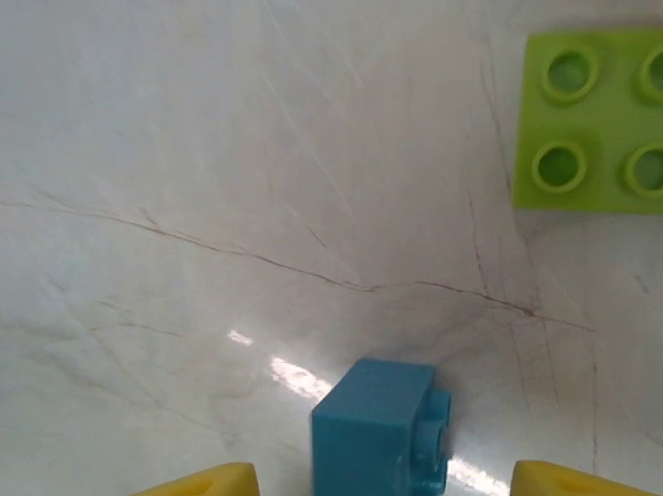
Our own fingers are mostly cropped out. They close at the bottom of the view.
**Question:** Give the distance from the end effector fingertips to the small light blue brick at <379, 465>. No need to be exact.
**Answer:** 5 millimeters

